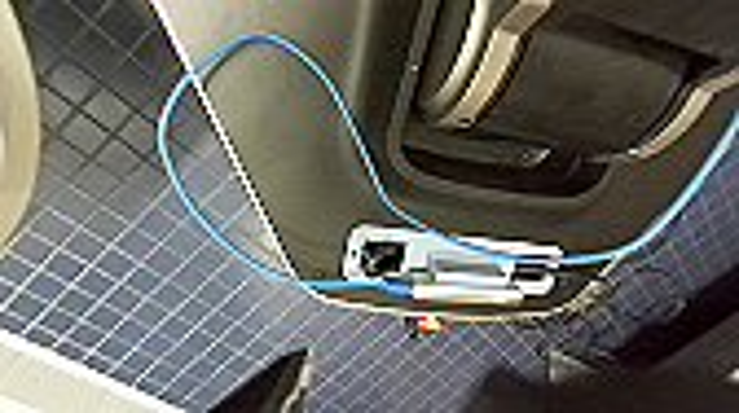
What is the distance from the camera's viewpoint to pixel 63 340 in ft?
2.23

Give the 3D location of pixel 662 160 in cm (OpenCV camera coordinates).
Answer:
(29.5, -5.6, 38.7)

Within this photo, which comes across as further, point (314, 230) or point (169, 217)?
point (169, 217)

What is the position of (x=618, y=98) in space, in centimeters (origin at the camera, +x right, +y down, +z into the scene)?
(16.3, -7.6, 25.1)

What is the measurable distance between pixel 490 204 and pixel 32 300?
0.72 meters

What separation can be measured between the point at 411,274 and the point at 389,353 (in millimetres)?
573

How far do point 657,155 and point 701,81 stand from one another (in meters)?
0.16

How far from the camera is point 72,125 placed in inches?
21.46

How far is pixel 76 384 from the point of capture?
2.272ft

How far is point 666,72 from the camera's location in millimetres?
247

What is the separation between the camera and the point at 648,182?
0.39 m

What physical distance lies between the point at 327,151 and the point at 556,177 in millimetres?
227

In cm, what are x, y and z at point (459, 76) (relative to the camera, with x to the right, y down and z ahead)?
(5.8, -8.5, 23.9)

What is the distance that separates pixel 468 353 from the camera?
0.93 metres

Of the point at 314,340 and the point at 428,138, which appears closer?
the point at 428,138

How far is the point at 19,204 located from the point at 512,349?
988 millimetres

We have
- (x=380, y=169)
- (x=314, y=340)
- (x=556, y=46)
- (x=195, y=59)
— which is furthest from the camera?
(x=314, y=340)

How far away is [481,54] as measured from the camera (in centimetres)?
22.6

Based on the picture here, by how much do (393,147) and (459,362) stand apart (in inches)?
30.88

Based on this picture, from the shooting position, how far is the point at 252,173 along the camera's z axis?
308mm

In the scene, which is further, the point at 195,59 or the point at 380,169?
the point at 380,169

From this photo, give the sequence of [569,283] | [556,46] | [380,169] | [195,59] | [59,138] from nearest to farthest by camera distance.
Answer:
[556,46], [195,59], [380,169], [569,283], [59,138]

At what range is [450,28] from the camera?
0.825 feet
